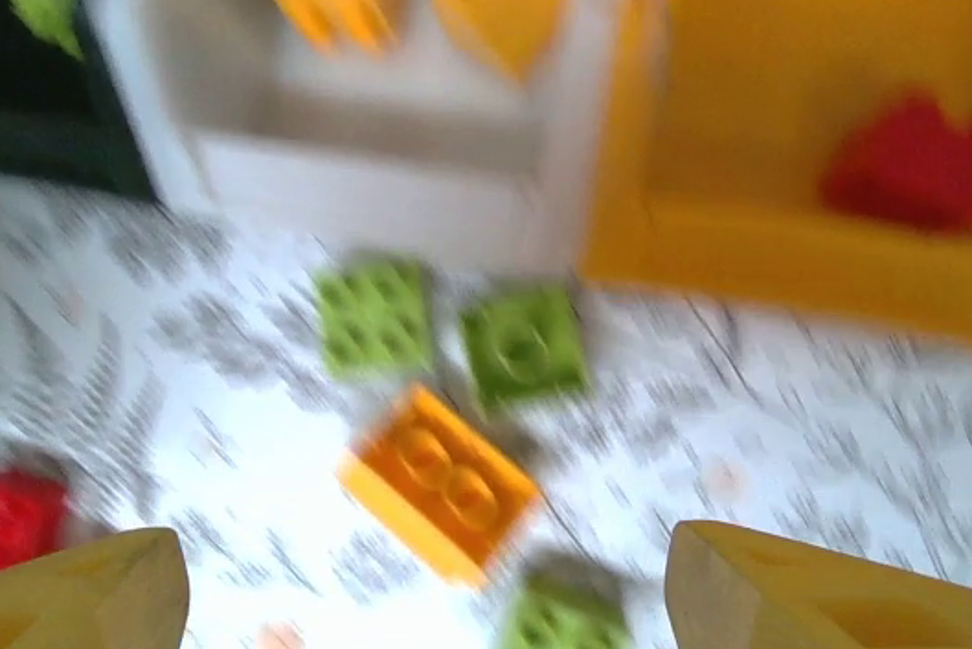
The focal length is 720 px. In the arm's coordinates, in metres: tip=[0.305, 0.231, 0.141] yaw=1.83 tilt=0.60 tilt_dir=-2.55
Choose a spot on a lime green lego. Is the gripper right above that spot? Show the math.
Lime green lego: at (566, 638)
Where the gripper would land: (511, 456)
Error right in the picture ≈ 0.014 m
Error up in the picture ≈ -0.048 m
Picture right, in the arm's axes = (cos(yaw), sin(yaw)) = (cos(1.83), sin(1.83)) = (-0.256, 0.967)
Picture up, in the arm's axes = (-sin(yaw), cos(yaw)) = (-0.967, -0.256)
Move = error right · picture right + error up · picture up = 0.014 · (-0.256, 0.967) + (-0.048) · (-0.967, -0.256) = (0.043, 0.026) m
Goal = tip + move = (0.305, 0.231) + (0.043, 0.026) = (0.348, 0.257) m
Length of the move = √(0.043² + 0.026²) = 0.050 m
Lined up (within 0.02 m)? 0.050 ≥ 0.02, so no
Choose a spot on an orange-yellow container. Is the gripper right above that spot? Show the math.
Orange-yellow container: at (770, 35)
Where the gripper would land: (511, 456)
Error right in the picture ≈ 0.079 m
Error up in the picture ≈ 0.120 m
Picture right, in the arm's axes = (cos(yaw), sin(yaw)) = (cos(1.83), sin(1.83)) = (-0.256, 0.967)
Picture up, in the arm's axes = (-sin(yaw), cos(yaw)) = (-0.967, -0.256)
Move = error right · picture right + error up · picture up = 0.079 · (-0.256, 0.967) + 0.120 · (-0.967, -0.256) = (-0.136, 0.046) m
Goal = tip + move = (0.305, 0.231) + (-0.136, 0.046) = (0.169, 0.277) m
Length of the move = √((-0.136)² + 0.046²) = 0.144 m
Lined up (within 0.02 m)? 0.144 ≥ 0.02, so no
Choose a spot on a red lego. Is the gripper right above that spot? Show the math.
Red lego: at (904, 170)
Where the gripper would land: (511, 456)
Error right in the picture ≈ 0.099 m
Error up in the picture ≈ 0.070 m
Picture right, in the arm's axes = (cos(yaw), sin(yaw)) = (cos(1.83), sin(1.83)) = (-0.256, 0.967)
Picture up, in the arm's axes = (-sin(yaw), cos(yaw)) = (-0.967, -0.256)
Move = error right · picture right + error up · picture up = 0.099 · (-0.256, 0.967) + 0.070 · (-0.967, -0.256) = (-0.093, 0.078) m
Goal = tip + move = (0.305, 0.231) + (-0.093, 0.078) = (0.212, 0.309) m
Length of the move = √((-0.093)² + 0.078²) = 0.121 m
Lined up (within 0.02 m)? 0.121 ≥ 0.02, so no
